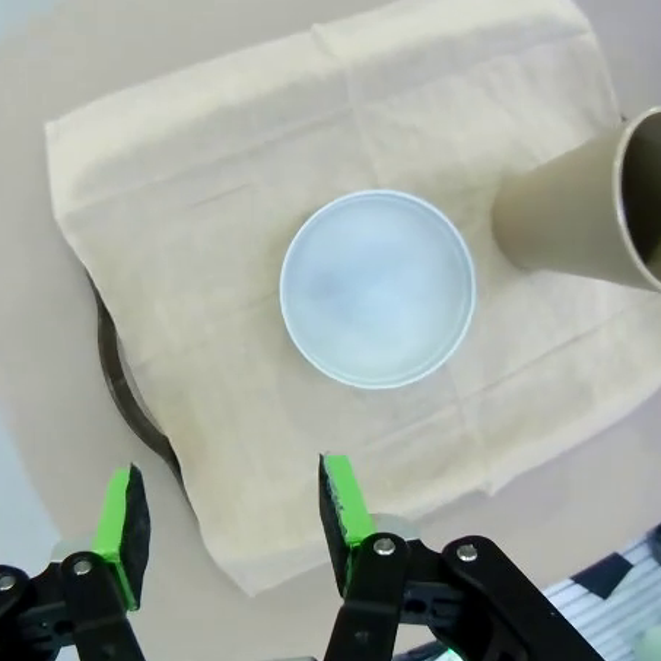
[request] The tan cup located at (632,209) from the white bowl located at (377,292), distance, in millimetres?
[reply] 173
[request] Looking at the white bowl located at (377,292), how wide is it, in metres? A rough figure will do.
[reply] 0.12
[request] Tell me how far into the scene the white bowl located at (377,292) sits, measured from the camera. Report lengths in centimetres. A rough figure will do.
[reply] 33
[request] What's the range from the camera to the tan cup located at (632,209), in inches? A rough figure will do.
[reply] 10
